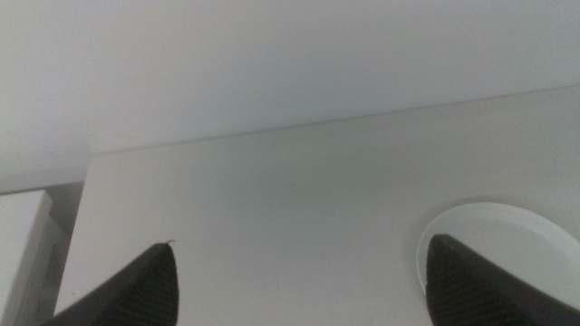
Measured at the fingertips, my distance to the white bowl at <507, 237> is 44.1 centimeters.
